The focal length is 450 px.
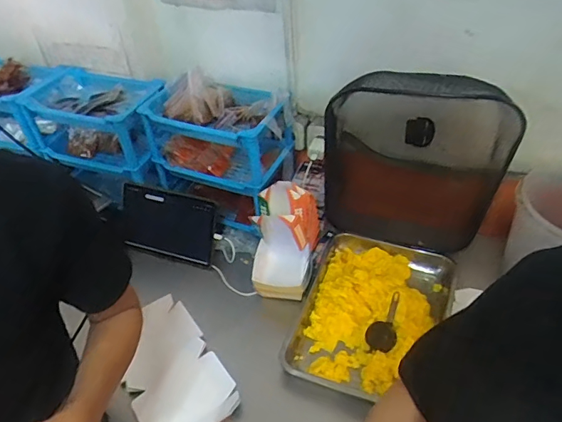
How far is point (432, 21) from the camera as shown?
2.776 feet

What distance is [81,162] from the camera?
1.167 metres

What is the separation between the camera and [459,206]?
1.171m

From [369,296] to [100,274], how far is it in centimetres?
57.2

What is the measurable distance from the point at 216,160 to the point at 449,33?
589 millimetres

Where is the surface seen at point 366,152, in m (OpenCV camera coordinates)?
(0.220, -0.151, 1.159)

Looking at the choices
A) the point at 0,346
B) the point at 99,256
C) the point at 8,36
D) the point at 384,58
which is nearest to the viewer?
the point at 0,346

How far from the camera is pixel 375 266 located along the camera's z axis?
104.0 centimetres

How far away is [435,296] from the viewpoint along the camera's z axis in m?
0.990

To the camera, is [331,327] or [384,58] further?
[384,58]

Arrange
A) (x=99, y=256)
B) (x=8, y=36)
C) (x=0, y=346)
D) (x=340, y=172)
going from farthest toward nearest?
1. (x=8, y=36)
2. (x=340, y=172)
3. (x=99, y=256)
4. (x=0, y=346)

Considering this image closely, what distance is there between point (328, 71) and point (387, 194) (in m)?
0.355

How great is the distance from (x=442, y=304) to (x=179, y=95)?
0.762m

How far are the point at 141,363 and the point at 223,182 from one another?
0.423m

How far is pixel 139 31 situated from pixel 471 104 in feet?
2.556

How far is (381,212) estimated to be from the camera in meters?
1.240

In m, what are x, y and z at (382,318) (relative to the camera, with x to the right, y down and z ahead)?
(0.205, 0.219, 0.913)

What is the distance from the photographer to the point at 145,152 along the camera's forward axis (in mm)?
1066

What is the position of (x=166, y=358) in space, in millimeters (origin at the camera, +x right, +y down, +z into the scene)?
(-228, 292, 893)

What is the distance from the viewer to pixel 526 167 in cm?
101.6

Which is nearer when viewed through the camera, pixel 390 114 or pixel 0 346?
pixel 0 346

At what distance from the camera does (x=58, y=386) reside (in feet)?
2.174

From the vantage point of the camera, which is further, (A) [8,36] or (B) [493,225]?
(A) [8,36]
